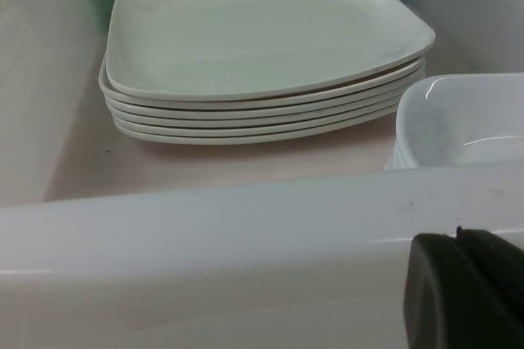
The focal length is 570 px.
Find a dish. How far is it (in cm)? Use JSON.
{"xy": [299, 25], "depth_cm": 49.5}
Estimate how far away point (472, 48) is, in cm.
47.8
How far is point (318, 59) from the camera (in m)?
0.445
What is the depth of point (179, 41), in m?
0.488
